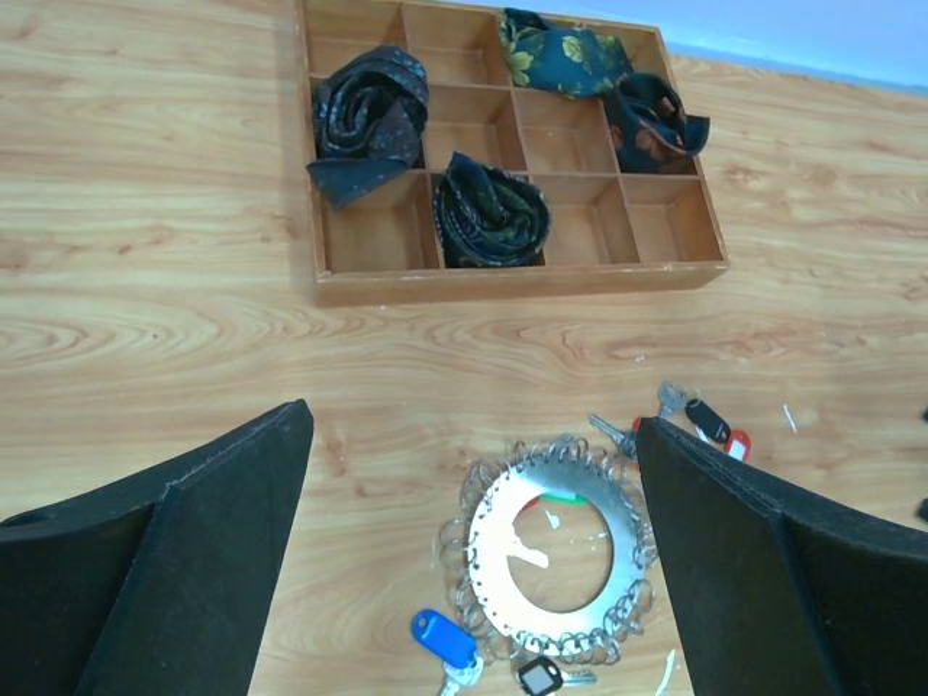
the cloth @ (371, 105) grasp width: 4 inches
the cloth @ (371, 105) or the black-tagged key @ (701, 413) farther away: the black-tagged key
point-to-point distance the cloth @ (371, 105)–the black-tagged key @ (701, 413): 14 inches
